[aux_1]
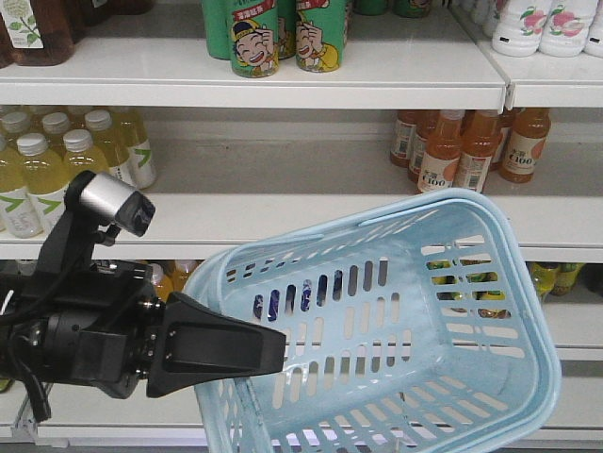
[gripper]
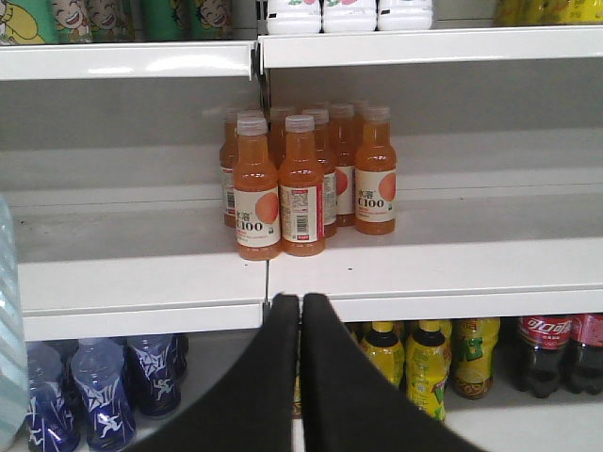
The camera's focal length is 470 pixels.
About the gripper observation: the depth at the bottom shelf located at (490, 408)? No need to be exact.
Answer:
Around 0.78 m.
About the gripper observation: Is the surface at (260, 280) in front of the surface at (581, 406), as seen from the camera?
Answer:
Yes.
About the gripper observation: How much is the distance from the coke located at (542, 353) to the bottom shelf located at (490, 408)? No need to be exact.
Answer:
Around 0.12 m.
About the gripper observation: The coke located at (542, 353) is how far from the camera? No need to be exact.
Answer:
Around 0.76 m.
